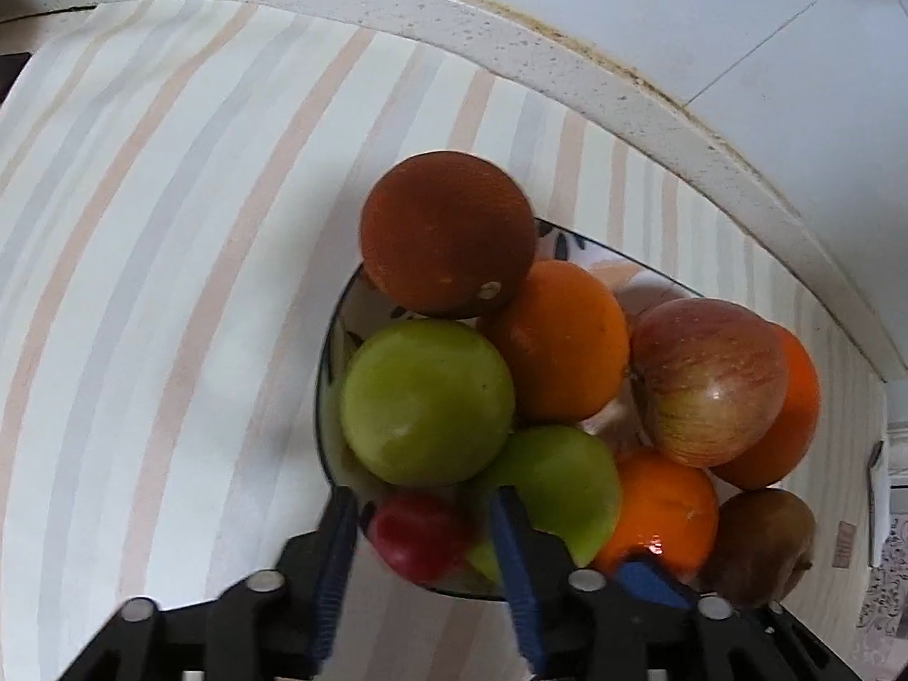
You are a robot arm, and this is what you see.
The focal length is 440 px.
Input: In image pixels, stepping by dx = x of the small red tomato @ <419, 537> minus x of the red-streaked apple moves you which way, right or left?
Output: left
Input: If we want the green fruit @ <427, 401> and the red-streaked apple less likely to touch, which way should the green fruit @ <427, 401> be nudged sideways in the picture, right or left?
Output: left
